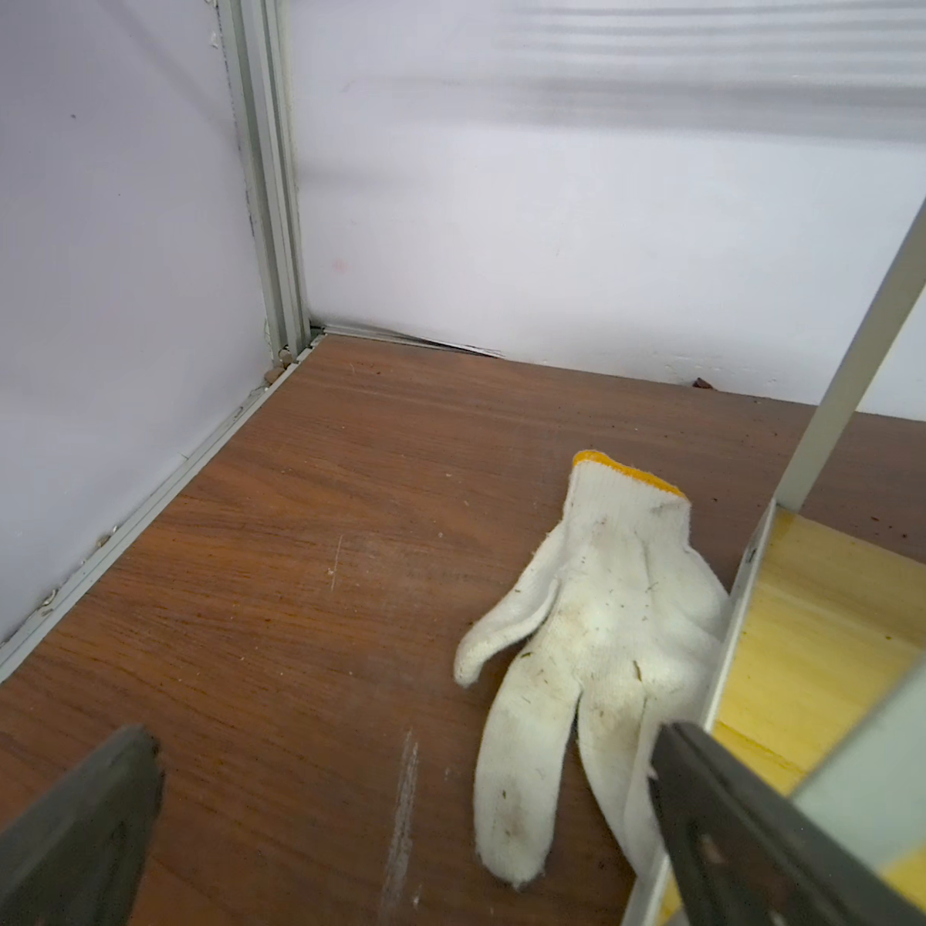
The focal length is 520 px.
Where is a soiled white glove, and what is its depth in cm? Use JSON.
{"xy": [596, 641], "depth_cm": 21.9}
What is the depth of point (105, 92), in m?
0.300
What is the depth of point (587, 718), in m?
0.199
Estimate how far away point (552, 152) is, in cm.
38.4
